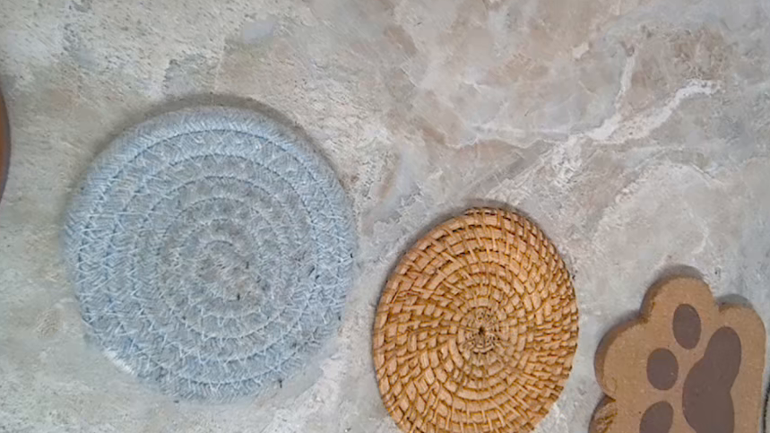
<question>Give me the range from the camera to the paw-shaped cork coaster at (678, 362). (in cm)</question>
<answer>Depth: 31.8 cm.</answer>
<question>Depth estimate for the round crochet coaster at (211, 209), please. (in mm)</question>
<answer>Around 224 mm.</answer>
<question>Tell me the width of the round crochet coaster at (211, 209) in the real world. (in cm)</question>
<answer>Roughly 10.3 cm.</answer>
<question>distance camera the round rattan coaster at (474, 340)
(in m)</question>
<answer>Depth: 0.271 m.</answer>
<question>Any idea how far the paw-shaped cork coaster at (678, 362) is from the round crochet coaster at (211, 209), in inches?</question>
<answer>Approximately 9.8 in.</answer>
